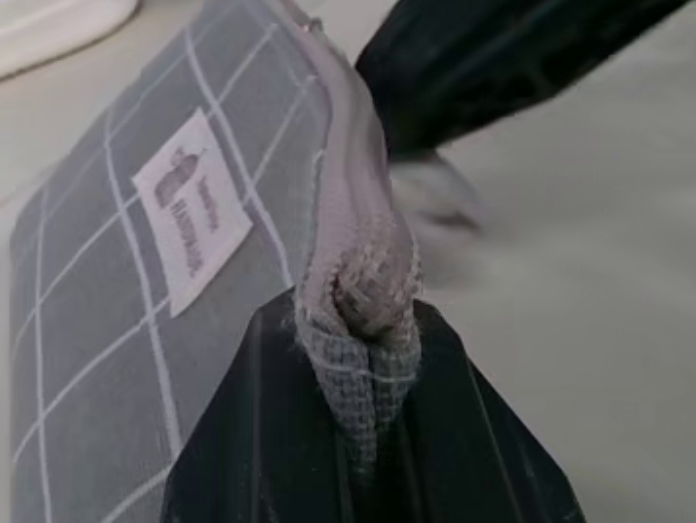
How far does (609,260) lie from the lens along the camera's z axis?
0.631 feet

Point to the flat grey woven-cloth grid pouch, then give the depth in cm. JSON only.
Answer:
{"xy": [168, 362], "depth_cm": 13.4}

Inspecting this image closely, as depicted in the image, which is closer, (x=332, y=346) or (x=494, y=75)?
(x=332, y=346)

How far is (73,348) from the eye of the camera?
164 mm

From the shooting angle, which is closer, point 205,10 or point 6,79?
point 205,10

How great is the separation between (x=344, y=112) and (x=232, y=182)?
4.3cm

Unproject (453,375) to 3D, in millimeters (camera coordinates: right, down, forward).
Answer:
(9, 10, 71)

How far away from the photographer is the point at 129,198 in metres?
0.179

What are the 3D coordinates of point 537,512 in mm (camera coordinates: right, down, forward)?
(15, 20, 63)

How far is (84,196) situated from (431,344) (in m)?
0.150

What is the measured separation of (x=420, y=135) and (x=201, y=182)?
0.045m

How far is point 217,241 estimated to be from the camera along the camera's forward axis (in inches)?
5.55

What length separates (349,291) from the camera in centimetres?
6.8

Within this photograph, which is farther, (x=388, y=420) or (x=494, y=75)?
(x=494, y=75)

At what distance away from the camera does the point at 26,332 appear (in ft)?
0.618

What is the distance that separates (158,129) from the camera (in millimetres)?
185

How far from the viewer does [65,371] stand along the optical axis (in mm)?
162
